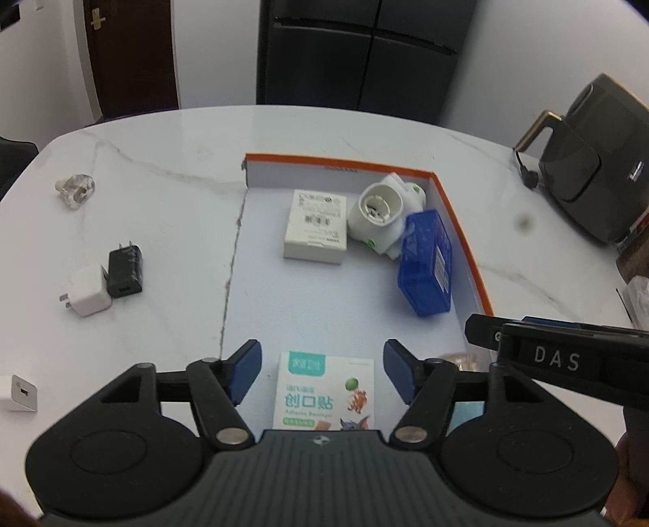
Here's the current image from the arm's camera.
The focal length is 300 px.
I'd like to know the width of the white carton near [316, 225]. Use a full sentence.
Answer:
The width across the white carton near [316, 225] works out to 2.2 inches.
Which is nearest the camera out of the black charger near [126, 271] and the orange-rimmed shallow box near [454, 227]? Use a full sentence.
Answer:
Weighing the black charger near [126, 271] against the orange-rimmed shallow box near [454, 227] for camera distance, the nearer is the black charger.
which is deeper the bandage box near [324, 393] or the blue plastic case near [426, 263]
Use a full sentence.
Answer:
Of the bandage box near [324, 393] and the blue plastic case near [426, 263], the one farther from the camera is the blue plastic case.
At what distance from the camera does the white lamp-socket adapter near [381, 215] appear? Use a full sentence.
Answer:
The white lamp-socket adapter near [381, 215] has a depth from the camera of 11.5 inches.
